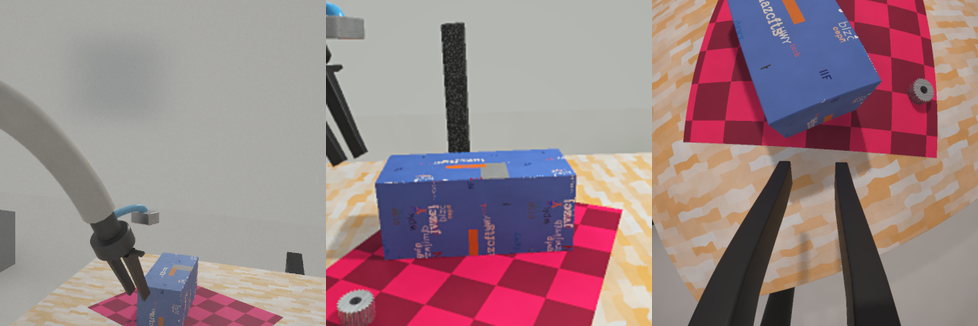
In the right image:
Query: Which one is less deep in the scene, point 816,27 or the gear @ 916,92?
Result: Point 816,27.
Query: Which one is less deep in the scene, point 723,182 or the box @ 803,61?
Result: The box @ 803,61.
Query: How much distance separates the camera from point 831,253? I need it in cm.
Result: About 24.2 cm.
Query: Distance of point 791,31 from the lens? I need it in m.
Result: About 0.139 m.
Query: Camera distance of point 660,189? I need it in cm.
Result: About 23.9 cm.
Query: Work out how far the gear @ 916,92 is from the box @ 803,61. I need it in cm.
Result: About 15.8 cm.
